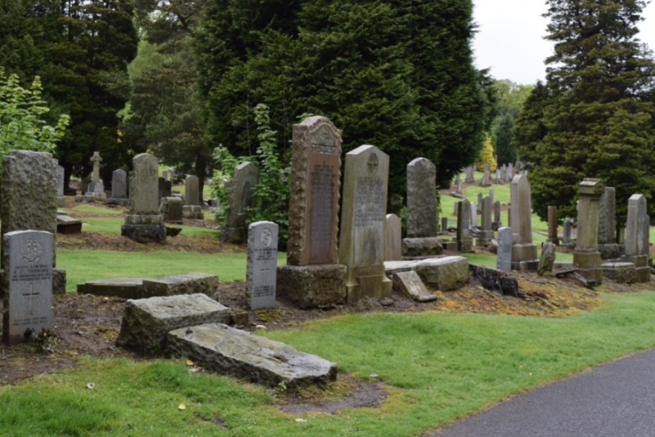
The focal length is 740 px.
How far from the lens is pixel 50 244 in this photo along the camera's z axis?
803 cm

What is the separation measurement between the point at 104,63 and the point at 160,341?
35.5 metres

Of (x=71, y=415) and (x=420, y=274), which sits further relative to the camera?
(x=420, y=274)

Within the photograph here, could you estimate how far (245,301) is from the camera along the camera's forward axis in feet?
35.7

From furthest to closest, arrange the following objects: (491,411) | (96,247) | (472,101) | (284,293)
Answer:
(472,101), (96,247), (284,293), (491,411)

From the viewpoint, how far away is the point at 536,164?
35.3 m

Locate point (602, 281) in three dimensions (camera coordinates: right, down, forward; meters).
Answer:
(7.26, 1.66, 19.52)

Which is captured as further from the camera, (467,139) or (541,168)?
(541,168)

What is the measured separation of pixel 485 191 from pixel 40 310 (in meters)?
57.5

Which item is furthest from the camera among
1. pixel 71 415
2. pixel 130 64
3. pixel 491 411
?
pixel 130 64

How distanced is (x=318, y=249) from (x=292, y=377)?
4562 mm

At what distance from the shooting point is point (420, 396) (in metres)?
7.66

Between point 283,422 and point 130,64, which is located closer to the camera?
point 283,422

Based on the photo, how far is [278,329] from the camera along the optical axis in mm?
10016

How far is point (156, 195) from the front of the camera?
20.2m

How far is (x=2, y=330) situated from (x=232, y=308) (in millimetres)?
3220

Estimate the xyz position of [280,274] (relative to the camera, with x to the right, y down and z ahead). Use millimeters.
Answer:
(-737, 876, 11625)

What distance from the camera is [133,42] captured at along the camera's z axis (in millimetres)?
42219

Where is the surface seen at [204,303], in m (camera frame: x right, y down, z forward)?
(-1.47, 1.01, 8.81)

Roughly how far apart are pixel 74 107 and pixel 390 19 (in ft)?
70.9

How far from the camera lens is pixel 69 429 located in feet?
19.1

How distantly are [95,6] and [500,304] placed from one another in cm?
3404

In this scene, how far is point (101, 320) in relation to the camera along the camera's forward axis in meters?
9.09
